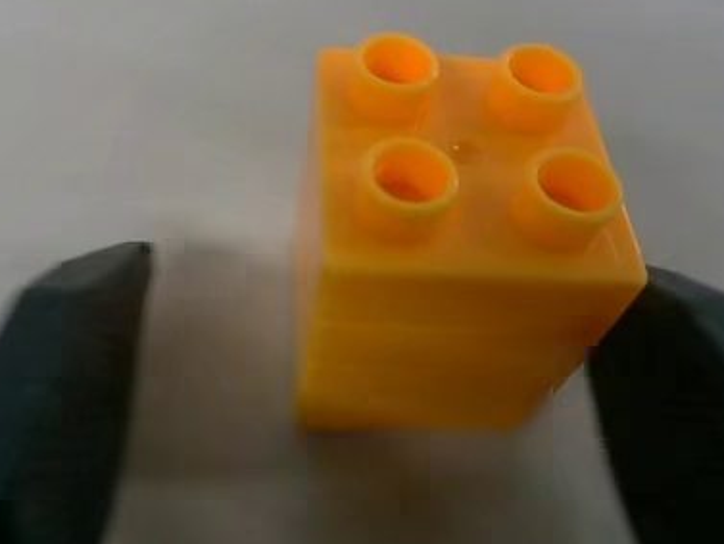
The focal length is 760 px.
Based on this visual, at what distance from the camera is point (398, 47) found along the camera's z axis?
8.7 cm

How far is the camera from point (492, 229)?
7.8cm

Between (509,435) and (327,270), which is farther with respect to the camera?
(509,435)

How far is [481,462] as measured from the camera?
95 mm

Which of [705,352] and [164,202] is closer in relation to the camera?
[705,352]

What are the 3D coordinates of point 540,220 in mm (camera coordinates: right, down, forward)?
(17, -5, 75)

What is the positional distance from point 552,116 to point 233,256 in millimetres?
48

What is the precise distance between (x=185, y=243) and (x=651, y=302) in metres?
0.062

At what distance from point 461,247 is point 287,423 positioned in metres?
0.035

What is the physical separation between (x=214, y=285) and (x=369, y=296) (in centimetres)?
3.7

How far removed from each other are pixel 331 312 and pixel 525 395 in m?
0.028

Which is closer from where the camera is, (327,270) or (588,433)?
(327,270)

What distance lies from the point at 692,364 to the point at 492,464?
0.028 m

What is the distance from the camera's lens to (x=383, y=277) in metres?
0.074

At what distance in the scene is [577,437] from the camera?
0.098m

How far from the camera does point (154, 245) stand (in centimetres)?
10.8

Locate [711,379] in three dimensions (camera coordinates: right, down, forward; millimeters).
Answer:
(33, 10, 74)

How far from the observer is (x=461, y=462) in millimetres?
95

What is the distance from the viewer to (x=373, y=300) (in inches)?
2.97

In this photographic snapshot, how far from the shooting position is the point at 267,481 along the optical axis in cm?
9.1

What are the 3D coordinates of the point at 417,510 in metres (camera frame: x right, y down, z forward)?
(0.006, 0.028, 0.091)
